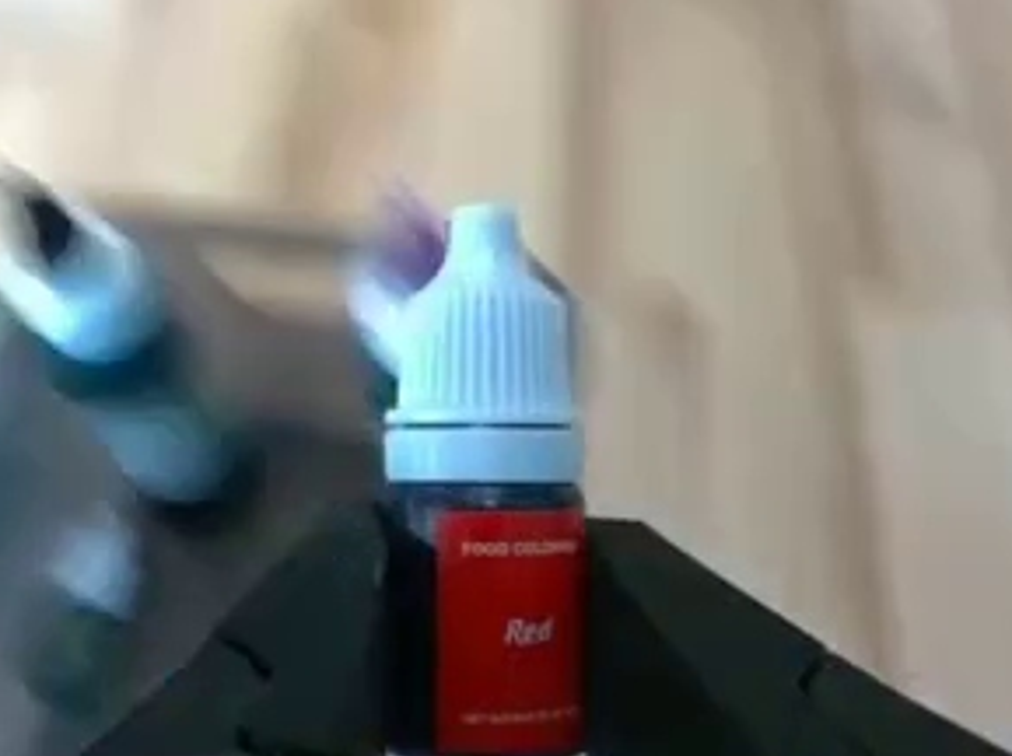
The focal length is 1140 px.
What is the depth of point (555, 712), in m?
0.088
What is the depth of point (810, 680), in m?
0.071
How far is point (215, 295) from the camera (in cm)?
39.3
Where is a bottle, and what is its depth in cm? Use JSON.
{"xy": [484, 439], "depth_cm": 9.3}
